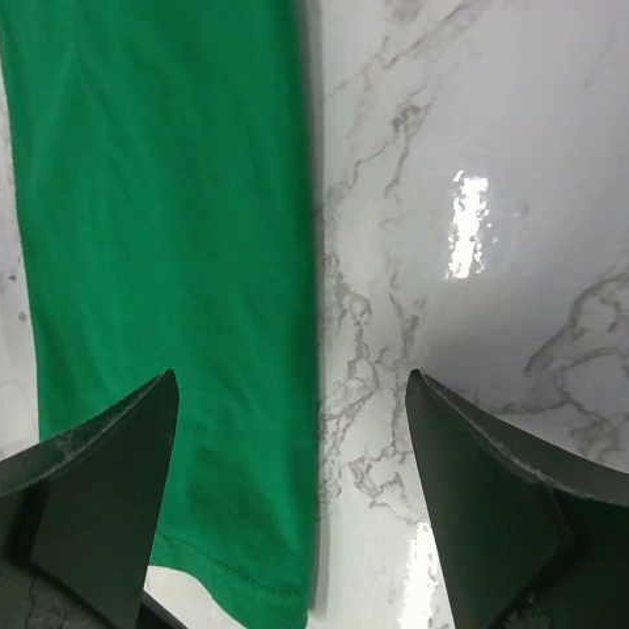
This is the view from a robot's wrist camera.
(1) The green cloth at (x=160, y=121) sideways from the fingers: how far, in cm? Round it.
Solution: left 5 cm
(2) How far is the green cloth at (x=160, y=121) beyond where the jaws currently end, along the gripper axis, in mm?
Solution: 98 mm
